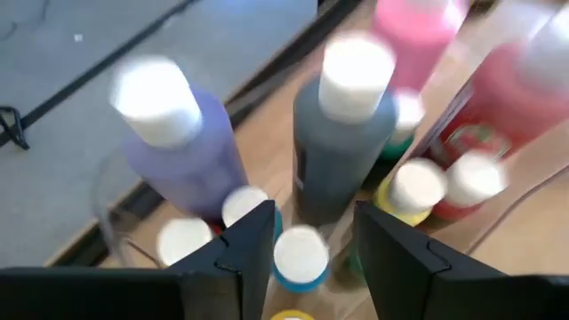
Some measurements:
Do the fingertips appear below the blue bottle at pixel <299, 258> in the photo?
No.
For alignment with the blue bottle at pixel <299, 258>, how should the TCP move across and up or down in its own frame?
The gripper should go 0.4 cm left and 3.5 cm down.
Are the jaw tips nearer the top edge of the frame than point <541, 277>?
Yes.
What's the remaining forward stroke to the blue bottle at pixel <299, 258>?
The blue bottle at pixel <299, 258>: 1.8 cm.
